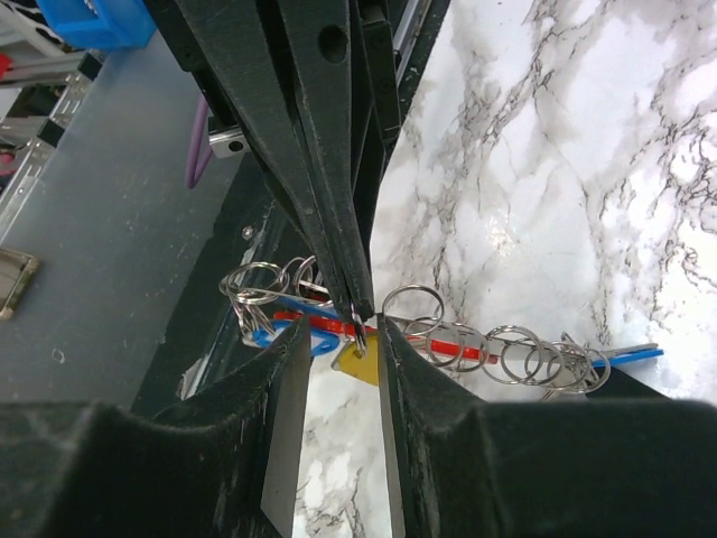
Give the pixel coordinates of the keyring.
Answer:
[448, 345]

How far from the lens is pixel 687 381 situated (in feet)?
0.698

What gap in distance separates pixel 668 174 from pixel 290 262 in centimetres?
24.4

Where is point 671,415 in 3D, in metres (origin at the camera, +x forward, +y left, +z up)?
(0.033, -0.024, -0.011)

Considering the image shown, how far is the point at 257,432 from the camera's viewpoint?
0.072 metres

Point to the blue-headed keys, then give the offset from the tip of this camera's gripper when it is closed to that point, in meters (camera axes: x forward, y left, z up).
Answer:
(633, 356), offset (0.073, -0.145, -0.024)

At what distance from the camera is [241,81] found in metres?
0.122

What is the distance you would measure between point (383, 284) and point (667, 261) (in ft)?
0.549

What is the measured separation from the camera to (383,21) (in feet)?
0.482

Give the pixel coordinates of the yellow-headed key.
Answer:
[359, 368]

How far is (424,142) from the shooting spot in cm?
33.9

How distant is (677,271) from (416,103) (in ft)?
0.732

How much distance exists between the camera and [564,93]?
0.301 metres

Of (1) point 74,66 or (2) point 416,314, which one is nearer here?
(2) point 416,314

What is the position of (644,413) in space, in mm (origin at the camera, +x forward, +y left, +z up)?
(34, -22, -11)

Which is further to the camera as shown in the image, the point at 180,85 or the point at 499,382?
the point at 180,85

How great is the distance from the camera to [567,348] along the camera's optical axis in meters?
0.234

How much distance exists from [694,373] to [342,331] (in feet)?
0.584

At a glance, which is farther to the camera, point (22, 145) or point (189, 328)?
point (22, 145)

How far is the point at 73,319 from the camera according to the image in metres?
0.449
